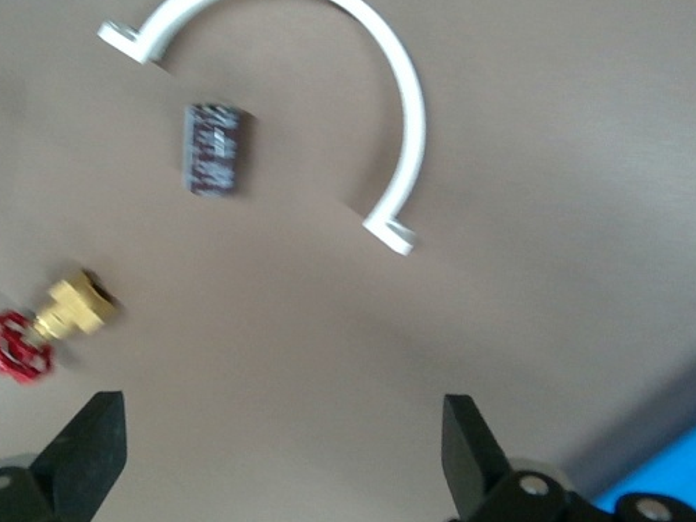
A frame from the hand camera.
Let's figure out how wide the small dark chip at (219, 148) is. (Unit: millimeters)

28 mm

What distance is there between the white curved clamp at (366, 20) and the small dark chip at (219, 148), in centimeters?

9.9 cm

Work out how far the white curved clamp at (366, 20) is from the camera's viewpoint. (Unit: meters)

0.260 m

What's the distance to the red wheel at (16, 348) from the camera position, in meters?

0.342 m

